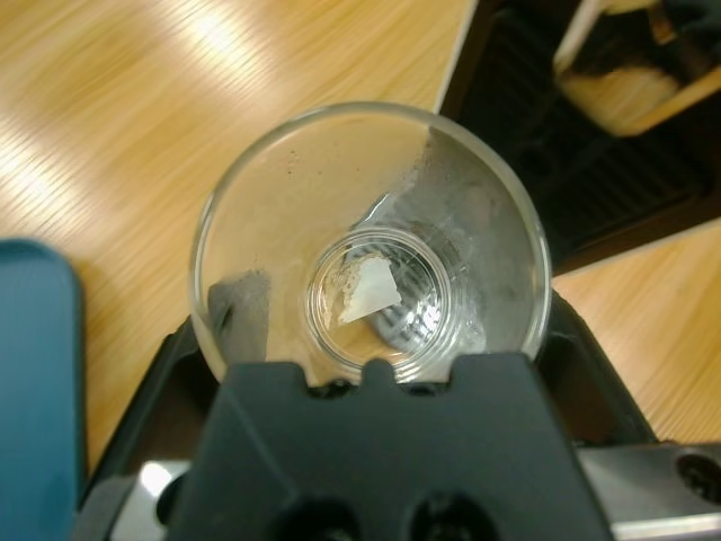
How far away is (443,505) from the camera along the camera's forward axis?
42 mm

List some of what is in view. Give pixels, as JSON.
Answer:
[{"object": "slightly blurred glass", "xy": [372, 241]}]

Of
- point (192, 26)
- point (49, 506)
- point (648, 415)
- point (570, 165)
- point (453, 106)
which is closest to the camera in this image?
point (570, 165)

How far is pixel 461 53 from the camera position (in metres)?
0.107

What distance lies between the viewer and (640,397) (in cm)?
18.1

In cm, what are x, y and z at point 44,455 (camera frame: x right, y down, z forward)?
(-15.9, 8.1, 15.9)

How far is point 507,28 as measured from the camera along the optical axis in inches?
3.51

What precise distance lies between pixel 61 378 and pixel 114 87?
0.550 feet

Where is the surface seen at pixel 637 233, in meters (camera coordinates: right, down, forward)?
(0.084, -0.018, 0.104)

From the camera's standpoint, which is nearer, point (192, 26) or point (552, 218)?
point (552, 218)

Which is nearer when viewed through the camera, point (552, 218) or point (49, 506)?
point (552, 218)

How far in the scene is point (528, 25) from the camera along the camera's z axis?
0.278 ft

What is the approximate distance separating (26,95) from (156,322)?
166 millimetres

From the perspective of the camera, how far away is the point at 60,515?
0.509 ft

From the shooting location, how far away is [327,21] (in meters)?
0.210

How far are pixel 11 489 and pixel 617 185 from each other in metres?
0.286

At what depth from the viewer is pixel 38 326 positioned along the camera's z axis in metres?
0.169

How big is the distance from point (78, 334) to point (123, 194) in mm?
78
